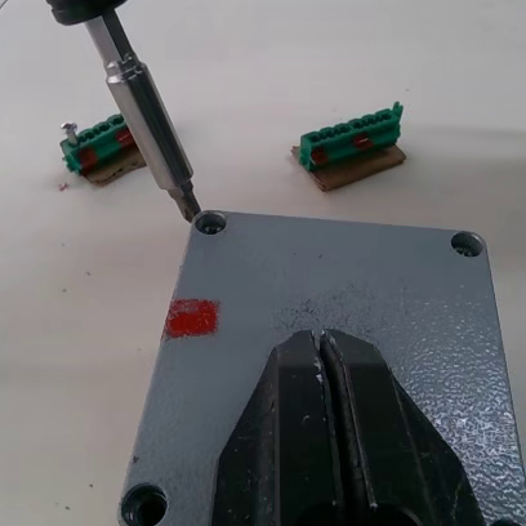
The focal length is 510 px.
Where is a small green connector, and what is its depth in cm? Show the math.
Position in the image: (369, 133)
Edges: (300, 156), (398, 122)
Size in pixels = √((398 - 300)² + (156 - 122)²) = 104 px
True size ≈ 4.1 cm
Depth = focal length · true size / size in pixels = 510 · 4.1 / 104 = 20.1 cm
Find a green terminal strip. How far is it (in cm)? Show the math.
Position in the image: (97, 146)
Edges: (88, 128), (105, 161)
Size in pixels = √((105 - 88)² + (161 - 128)²) = 37 px
True size ≈ 1.4 cm
Depth = focal length · true size / size in pixels = 510 · 1.4 / 37 = 19.3 cm
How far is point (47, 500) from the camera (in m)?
0.121
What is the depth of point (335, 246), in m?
0.116
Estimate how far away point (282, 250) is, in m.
0.116
